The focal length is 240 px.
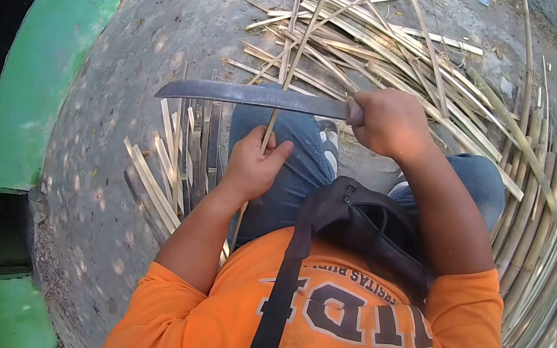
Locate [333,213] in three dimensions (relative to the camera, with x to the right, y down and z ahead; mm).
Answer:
(61, 45, 264)

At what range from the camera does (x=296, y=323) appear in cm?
20.7

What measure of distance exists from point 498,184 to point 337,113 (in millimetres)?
315

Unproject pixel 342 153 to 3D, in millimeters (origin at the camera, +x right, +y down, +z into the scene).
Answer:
(209, -65, 763)

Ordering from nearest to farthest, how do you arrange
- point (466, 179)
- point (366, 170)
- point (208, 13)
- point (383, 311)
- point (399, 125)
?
point (383, 311), point (399, 125), point (466, 179), point (366, 170), point (208, 13)

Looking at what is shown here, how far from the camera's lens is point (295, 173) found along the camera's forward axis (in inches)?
16.03

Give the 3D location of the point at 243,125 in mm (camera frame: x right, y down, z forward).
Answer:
(-61, -82, 405)

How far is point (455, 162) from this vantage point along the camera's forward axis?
0.335 metres

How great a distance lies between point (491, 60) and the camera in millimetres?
633

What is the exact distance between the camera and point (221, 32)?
0.891m

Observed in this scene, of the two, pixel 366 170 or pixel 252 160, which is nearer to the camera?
pixel 252 160

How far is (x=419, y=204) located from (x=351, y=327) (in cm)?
17.9

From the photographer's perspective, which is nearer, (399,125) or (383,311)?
(383,311)

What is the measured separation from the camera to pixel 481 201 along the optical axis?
28.7 centimetres

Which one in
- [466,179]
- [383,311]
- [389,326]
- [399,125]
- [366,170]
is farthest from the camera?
[366,170]

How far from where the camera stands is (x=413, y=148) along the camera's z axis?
0.266 metres

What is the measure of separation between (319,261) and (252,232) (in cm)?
16.4

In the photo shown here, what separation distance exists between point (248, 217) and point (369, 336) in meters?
0.282

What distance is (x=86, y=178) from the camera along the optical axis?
0.923 metres

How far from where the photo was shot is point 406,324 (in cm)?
21.0

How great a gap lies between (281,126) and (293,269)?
0.795ft

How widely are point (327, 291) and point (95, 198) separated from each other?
1141mm

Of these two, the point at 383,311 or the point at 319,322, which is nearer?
the point at 319,322
